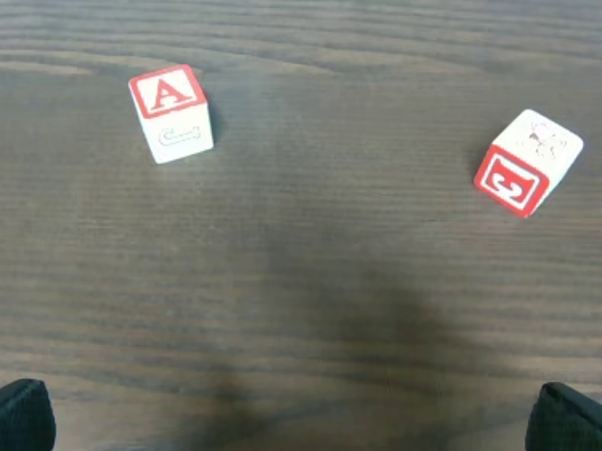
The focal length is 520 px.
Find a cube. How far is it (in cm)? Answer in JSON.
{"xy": [533, 151], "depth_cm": 22.1}
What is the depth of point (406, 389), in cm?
19.5
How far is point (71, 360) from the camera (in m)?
0.20
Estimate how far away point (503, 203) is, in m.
0.24
